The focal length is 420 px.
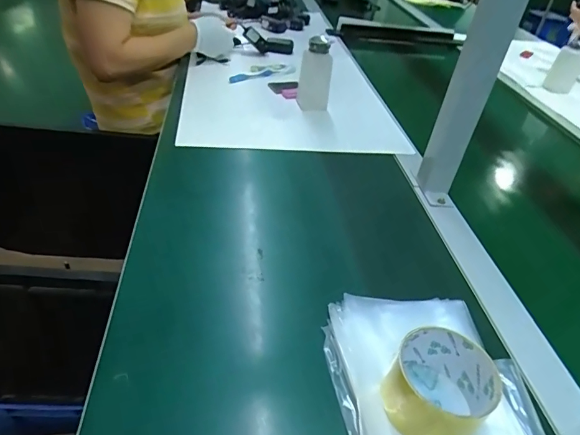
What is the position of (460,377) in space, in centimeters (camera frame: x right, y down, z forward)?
(15.6, 14.6, 38.4)

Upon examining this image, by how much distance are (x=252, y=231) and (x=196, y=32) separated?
0.448 meters

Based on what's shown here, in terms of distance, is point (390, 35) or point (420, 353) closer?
point (420, 353)

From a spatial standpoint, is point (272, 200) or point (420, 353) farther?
point (272, 200)

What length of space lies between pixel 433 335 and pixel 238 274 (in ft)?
1.698

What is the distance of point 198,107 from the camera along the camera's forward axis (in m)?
0.812

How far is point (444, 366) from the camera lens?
393 mm

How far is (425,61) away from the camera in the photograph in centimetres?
146.9

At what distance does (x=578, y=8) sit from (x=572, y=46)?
21.7cm

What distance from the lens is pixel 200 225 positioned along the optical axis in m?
0.782

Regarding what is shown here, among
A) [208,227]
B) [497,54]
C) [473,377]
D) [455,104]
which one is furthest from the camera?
[208,227]

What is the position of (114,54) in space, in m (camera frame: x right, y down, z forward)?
(-0.356, -0.332, 0.855)

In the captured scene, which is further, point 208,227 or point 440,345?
point 208,227

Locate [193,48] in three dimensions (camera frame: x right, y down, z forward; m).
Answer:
(-0.213, -0.372, 0.928)

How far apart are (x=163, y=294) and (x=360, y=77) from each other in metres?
0.770

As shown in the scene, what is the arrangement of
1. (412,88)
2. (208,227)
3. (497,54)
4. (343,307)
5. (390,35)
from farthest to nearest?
(412,88) → (390,35) → (208,227) → (497,54) → (343,307)

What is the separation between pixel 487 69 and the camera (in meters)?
0.540

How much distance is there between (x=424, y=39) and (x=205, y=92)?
34.97 inches

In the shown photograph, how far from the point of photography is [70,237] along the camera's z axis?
4.007 feet

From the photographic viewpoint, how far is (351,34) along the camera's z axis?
4.230ft

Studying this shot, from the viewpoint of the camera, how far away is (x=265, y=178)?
74.1cm

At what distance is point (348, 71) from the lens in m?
1.096

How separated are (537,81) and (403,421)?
1.251 m
